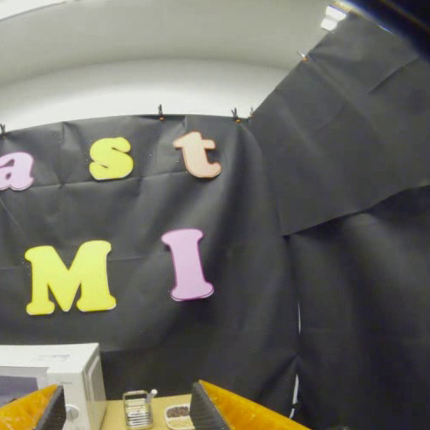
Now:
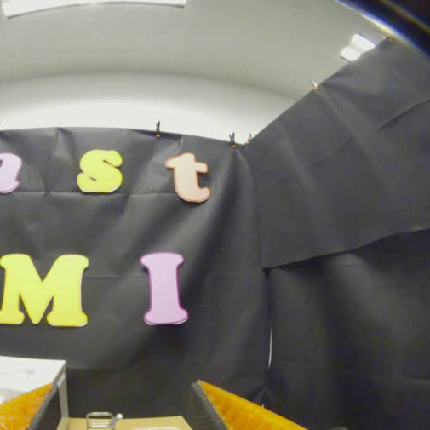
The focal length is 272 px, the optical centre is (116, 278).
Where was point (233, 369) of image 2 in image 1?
[264, 339]
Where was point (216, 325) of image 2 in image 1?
[243, 296]
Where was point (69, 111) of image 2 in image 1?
[70, 105]
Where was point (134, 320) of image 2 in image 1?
[161, 298]
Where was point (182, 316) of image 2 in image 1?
[208, 290]
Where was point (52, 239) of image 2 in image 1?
[73, 228]
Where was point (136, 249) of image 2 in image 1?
[156, 228]
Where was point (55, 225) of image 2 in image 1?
[74, 214]
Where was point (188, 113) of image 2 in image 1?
[187, 94]
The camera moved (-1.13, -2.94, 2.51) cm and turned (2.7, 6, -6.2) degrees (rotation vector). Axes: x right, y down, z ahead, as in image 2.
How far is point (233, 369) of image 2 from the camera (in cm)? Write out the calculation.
In image 1: (264, 339)
Lens distortion: too large to triangulate
Estimated depth ≈ 95.8 cm
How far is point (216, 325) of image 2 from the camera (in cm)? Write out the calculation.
In image 1: (243, 296)
Lens distortion: too large to triangulate
Estimated depth ≈ 100.5 cm
